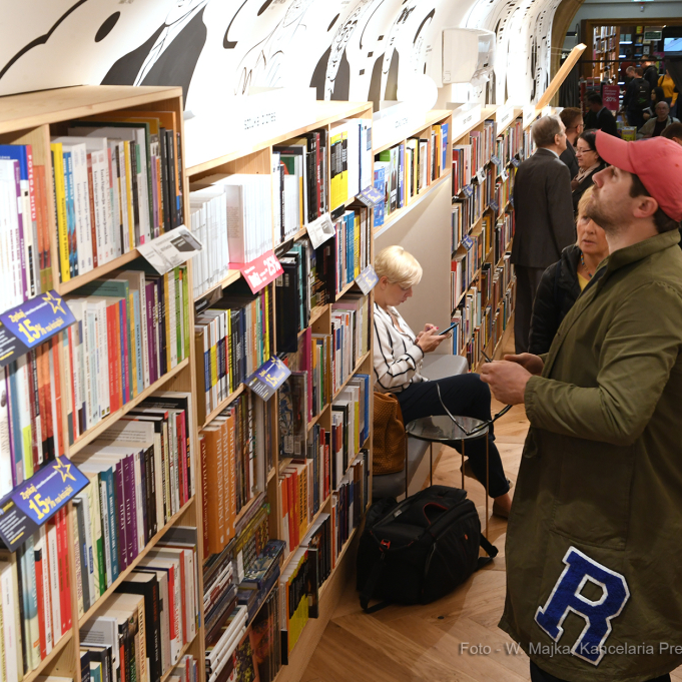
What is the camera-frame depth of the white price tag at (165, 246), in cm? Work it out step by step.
Edge pixels: (147, 262), (193, 235)
Actual size parallel to the image plane ≈ 12.3 cm
Size in pixels = √((193 − 147)² + (262 − 235)²) = 53 px
Focal length ≈ 960 px
Distance from the camera = focal length × actual size ÷ size in pixels = 960 × 12.3 ÷ 53 = 222.8 cm
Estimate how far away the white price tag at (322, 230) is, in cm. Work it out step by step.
Edge pixels: (329, 213), (313, 247)
Actual size parallel to the image plane ≈ 13.4 cm
Size in pixels = √((329 − 313)² + (247 − 213)²) = 38 px
Distance from the camera = focal length × actual size ÷ size in pixels = 960 × 13.4 ÷ 38 = 338.5 cm
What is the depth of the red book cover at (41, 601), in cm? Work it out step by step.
Edge pixels: (36, 545), (45, 657)
Actual size parallel to the image plane ≈ 21.7 cm
Size in pixels = √((45 − 36)² + (657 − 545)²) = 112 px
Distance from the camera = focal length × actual size ÷ size in pixels = 960 × 21.7 ÷ 112 = 186.0 cm
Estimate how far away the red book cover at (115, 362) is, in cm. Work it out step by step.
Edge pixels: (113, 299), (117, 409)
Actual size parallel to the image plane ≈ 24.2 cm
Size in pixels = √((117 − 113)² + (409 − 299)²) = 110 px
Distance from the camera = focal length × actual size ÷ size in pixels = 960 × 24.2 ÷ 110 = 211.2 cm
